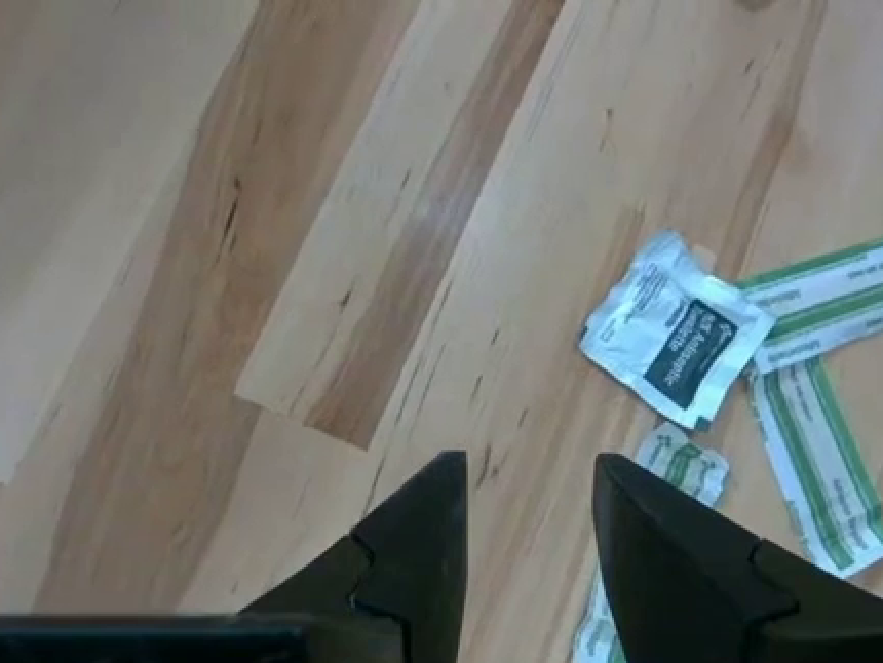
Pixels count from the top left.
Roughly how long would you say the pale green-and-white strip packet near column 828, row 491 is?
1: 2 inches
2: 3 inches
2
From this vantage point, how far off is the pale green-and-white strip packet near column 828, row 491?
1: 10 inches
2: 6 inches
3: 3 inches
1
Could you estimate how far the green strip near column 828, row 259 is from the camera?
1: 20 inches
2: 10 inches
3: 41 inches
2
